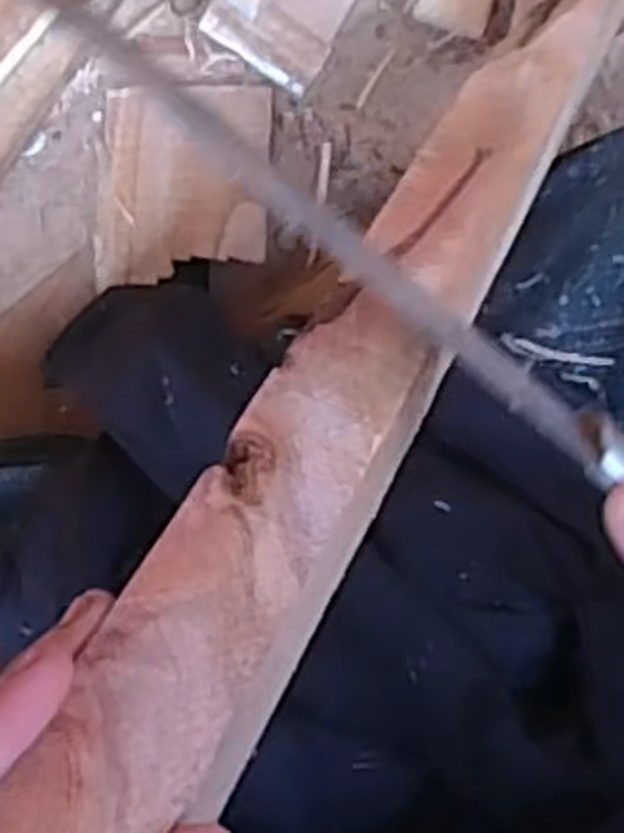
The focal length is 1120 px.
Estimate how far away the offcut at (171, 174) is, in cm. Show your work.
Edges: (125, 86), (125, 284)
Actual span ≈ 9.6 cm
Span in the image = 284 − 86 = 198 px
Depth = focal length × actual span / span in the image = 1120 × 9.6 / 198 = 54.3 cm
